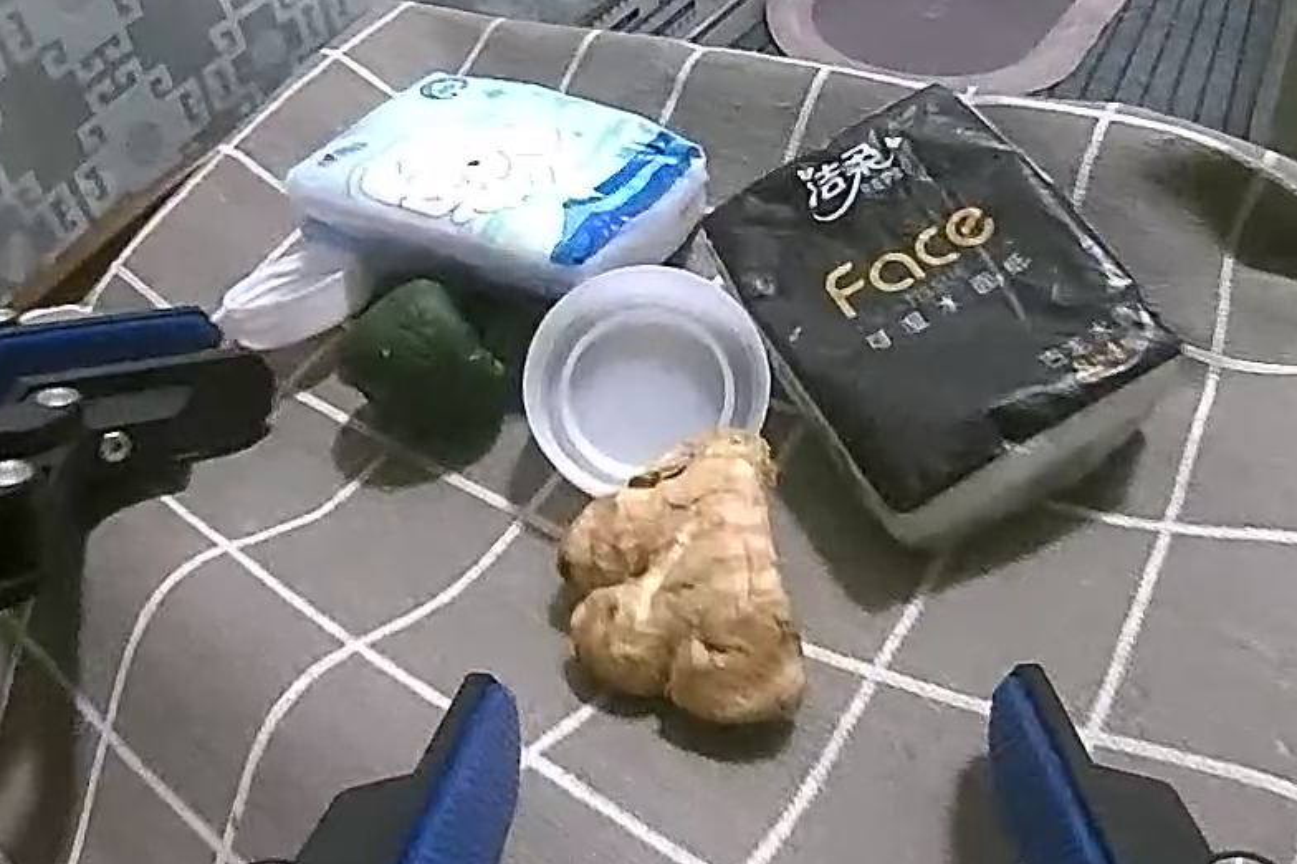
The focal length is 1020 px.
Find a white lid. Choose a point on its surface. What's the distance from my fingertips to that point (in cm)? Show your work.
Where the fingertips would meet: at (759, 703), depth ~ 12.9 cm
White lid: at (649, 356), depth ~ 16.8 cm
Ahead = object depth - fingertip depth = 16.8 - 12.9 = 3.9 cm
Right of the fingertips ~ -1.8 cm
Down from the fingertips ~ -4.7 cm
Straight-line distance = sqrt(ahead**2 + right**2 + down**2) = sqrt(3.9**2 + (-1.8)**2 + (-4.7)**2) = 6.4 cm
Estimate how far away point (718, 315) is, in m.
0.167
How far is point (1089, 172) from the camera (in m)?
0.178
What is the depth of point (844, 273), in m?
0.169
